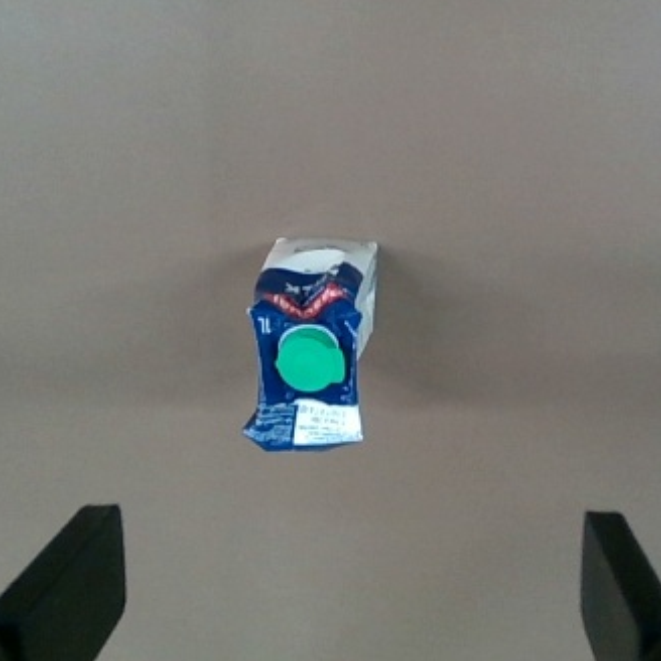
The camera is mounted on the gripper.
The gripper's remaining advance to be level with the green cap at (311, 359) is 23.0 centimeters.
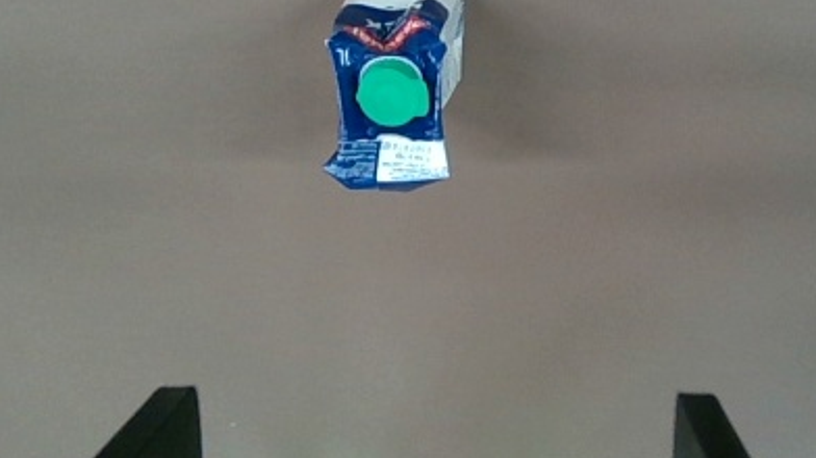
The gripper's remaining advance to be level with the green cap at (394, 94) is 23.2 centimeters.
